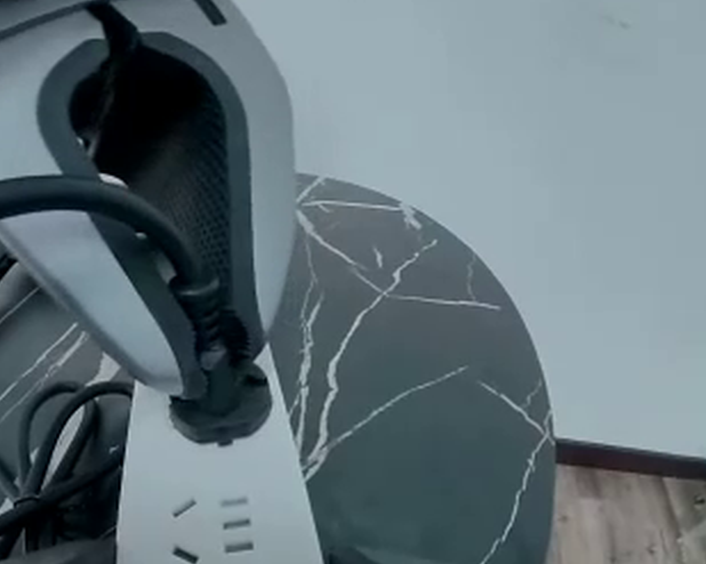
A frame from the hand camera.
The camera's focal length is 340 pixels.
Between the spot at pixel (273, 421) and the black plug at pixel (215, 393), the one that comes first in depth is the black plug at pixel (215, 393).
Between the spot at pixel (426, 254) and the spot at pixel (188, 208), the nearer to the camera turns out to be the spot at pixel (188, 208).
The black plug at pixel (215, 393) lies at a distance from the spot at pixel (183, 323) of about 2.6 centimetres.
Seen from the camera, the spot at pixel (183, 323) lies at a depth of 7.7 centimetres.
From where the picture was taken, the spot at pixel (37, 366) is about 14.1 centimetres away.
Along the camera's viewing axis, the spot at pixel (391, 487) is 11.8 centimetres out.
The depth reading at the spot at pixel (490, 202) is 63.4 centimetres.
